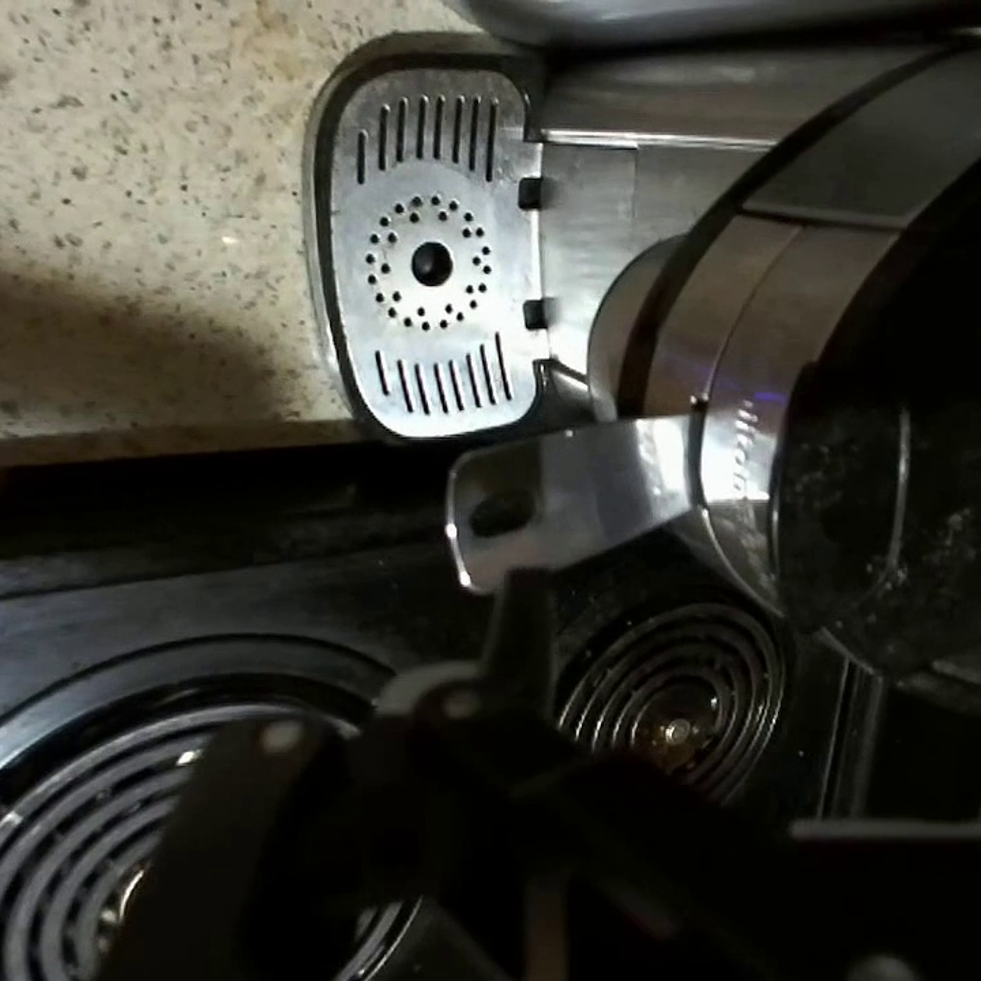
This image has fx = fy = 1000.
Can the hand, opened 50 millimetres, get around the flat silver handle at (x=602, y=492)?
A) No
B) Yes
B

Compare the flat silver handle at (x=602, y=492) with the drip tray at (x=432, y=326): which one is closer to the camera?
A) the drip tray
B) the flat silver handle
B

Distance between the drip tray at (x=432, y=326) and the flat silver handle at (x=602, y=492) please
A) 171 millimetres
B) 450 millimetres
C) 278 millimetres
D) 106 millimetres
C

